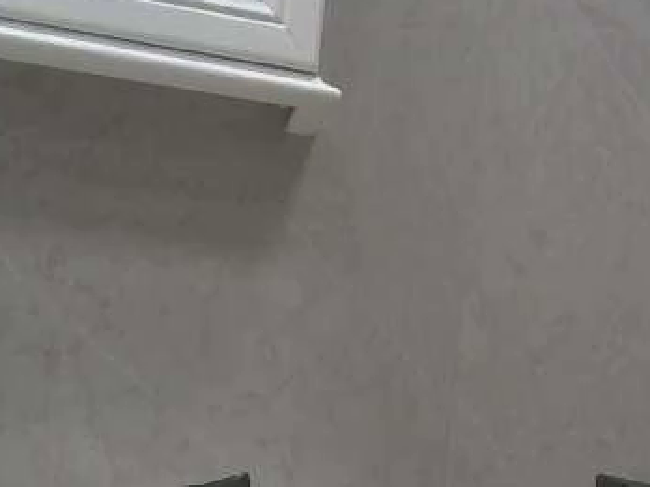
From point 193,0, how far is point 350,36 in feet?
0.610

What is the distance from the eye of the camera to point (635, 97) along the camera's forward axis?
78.3cm

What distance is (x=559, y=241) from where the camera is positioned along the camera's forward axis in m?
0.754

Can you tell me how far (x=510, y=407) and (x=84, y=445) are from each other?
0.415 meters

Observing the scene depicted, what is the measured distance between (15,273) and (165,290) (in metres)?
0.128

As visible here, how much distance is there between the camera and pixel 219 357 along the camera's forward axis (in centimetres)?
68.8

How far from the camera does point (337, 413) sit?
0.702 m

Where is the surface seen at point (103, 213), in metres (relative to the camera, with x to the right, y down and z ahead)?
(-0.198, -0.025, 0.683)

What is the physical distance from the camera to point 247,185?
707 mm

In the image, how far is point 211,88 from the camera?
60.7 centimetres

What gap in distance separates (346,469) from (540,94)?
1.426 feet

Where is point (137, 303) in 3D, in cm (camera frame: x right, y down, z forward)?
(-17.0, 5.6, 68.0)

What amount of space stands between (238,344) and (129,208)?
15.8cm

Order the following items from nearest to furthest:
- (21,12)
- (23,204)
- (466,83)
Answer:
(21,12), (23,204), (466,83)

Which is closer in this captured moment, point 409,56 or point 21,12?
point 21,12

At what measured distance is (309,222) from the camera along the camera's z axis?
2.340 feet

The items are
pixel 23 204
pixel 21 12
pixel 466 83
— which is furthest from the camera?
pixel 466 83

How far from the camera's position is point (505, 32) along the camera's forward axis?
76.4 centimetres

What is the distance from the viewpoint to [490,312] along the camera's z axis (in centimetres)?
73.6

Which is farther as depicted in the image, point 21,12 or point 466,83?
point 466,83

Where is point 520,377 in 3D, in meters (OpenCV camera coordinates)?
(0.203, 0.139, 0.736)

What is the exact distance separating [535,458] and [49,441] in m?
0.474

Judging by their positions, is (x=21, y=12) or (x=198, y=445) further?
(x=198, y=445)
